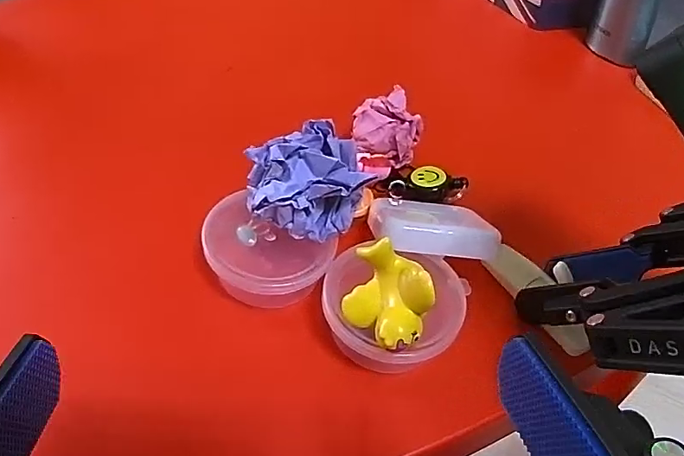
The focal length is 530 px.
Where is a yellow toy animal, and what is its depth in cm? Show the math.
Pixel: (396, 297)
Opposite edges: (362, 328), (409, 261)
Size in the image = sqrt((409 - 362)^2 + (328 - 261)^2) = 82 px
Actual size: about 3.2 cm
Distance = focal length * actual size / size in the image = 530 * 3.2 / 82 = 20.7 cm
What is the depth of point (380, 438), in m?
0.191
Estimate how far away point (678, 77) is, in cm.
11.6
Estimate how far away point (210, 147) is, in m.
0.315
